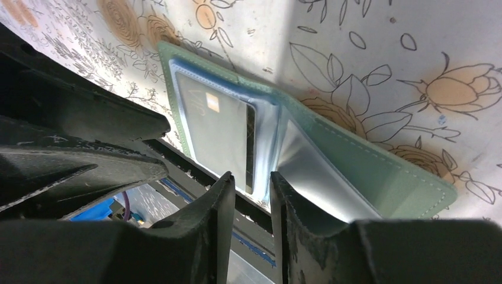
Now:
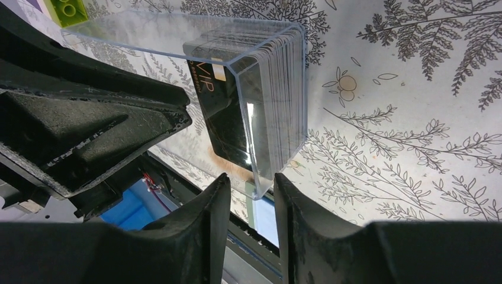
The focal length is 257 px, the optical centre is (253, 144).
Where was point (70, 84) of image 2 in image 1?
moved
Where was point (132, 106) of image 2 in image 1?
moved
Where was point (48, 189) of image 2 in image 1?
moved
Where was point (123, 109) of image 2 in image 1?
moved
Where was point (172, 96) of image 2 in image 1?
moved
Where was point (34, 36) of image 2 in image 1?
moved
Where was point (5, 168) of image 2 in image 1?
out of view
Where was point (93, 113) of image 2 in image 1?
moved
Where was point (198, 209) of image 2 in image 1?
on the gripper
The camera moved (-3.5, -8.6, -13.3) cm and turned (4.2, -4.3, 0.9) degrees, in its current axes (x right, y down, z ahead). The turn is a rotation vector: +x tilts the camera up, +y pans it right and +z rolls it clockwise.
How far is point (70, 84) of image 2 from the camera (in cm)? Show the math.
In image 1: it moved, so can't triangulate
Depth by eye ≈ 12.7 cm
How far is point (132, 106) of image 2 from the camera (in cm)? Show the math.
In image 1: it moved, so can't triangulate
Depth by eye ≈ 13.9 cm
